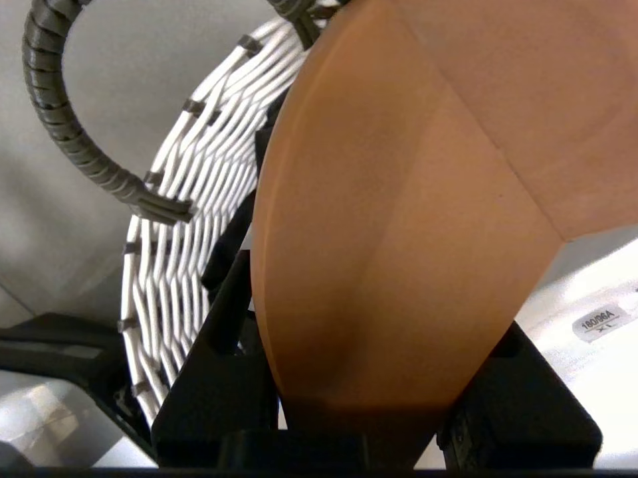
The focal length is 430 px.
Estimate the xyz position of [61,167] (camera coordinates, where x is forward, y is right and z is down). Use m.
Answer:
(0.578, -0.353, -0.097)

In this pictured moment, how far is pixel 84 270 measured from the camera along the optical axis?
60.2cm

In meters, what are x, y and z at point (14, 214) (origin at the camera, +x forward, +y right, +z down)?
(0.599, -0.435, -0.035)

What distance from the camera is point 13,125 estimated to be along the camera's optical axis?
57.4cm

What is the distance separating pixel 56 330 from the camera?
41.4 cm

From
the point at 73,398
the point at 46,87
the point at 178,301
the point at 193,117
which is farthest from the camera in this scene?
the point at 73,398

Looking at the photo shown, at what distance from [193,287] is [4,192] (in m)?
0.50

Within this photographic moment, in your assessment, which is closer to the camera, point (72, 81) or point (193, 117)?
point (193, 117)

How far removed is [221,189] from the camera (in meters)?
0.26

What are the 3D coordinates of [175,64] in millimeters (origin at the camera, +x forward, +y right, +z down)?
(536, -181, -220)

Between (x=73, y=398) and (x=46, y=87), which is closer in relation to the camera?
(x=46, y=87)

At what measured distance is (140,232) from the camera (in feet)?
0.74

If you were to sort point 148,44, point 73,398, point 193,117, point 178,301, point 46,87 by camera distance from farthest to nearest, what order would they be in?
point 148,44
point 73,398
point 178,301
point 193,117
point 46,87

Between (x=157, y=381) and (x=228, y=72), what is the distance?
0.17m

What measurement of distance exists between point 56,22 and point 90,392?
29.7 cm

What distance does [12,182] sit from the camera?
0.59 meters

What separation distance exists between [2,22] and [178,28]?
24.1cm

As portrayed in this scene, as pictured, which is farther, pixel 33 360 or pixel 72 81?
pixel 72 81

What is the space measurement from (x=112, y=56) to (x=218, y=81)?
0.43 m

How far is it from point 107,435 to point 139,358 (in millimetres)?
159

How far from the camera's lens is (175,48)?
1.742ft

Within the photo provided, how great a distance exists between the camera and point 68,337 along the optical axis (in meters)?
0.40

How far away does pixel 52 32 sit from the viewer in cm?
14.3
